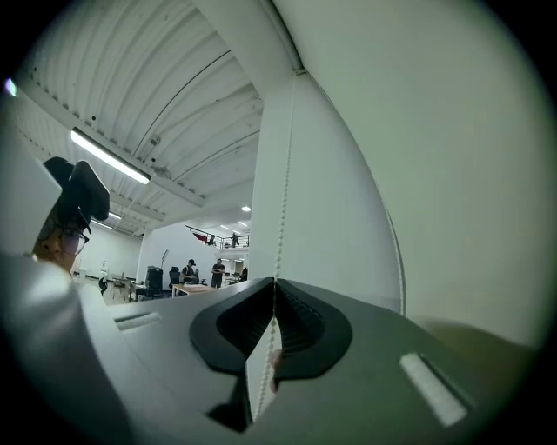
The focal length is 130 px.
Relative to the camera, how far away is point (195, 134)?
3.364 feet

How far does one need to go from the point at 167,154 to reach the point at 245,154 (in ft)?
3.154

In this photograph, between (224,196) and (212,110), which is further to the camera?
(224,196)

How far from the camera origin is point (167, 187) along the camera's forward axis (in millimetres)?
1530

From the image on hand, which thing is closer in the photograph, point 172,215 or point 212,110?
point 212,110

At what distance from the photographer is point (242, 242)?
4.561m

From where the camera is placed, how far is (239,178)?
1.705m

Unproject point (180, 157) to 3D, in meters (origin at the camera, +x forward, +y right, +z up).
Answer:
(1.264, -1.159, 0.711)

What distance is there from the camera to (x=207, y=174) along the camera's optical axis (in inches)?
62.29

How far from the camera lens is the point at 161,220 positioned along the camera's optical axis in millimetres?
2522

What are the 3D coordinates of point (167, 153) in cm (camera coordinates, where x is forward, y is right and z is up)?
(117.1, -129.6, 75.2)

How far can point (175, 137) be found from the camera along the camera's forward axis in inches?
39.74

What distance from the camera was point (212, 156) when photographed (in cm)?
131.7

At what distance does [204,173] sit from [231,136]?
72.9cm

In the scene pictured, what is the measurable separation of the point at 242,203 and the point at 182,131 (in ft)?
3.813

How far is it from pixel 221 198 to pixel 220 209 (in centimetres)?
17.9

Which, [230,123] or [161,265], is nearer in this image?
[230,123]
